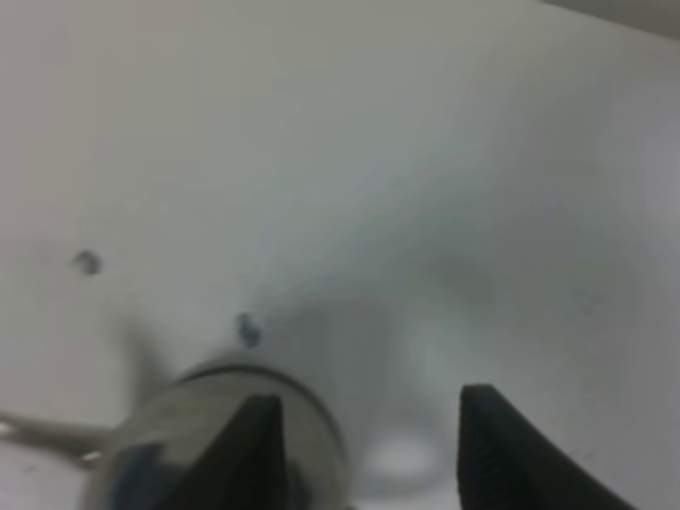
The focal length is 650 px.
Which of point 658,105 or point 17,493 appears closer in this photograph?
point 17,493

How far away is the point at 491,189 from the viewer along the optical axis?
31.7cm

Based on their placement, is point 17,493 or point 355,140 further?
point 355,140

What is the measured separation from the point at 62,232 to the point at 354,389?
14.7cm

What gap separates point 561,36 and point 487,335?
166 millimetres

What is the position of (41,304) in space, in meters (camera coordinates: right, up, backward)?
(-0.129, -0.021, -0.281)

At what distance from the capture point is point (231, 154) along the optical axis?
30.8 centimetres

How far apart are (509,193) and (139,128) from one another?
0.590ft

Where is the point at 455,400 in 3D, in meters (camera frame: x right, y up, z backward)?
(0.050, -0.064, -0.289)

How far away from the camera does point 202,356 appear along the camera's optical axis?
282mm

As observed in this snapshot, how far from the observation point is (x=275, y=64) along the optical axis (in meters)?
0.322

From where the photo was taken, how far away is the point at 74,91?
30.8cm

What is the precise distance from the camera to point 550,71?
338 millimetres

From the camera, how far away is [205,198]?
301 mm

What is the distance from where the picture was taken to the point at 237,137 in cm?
31.0

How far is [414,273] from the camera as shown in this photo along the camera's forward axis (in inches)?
11.89

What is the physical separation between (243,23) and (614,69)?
194mm

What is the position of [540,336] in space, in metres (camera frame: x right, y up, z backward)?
(0.092, -0.037, -0.301)

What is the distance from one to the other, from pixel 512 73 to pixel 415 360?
157 millimetres

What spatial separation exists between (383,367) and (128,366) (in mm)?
110
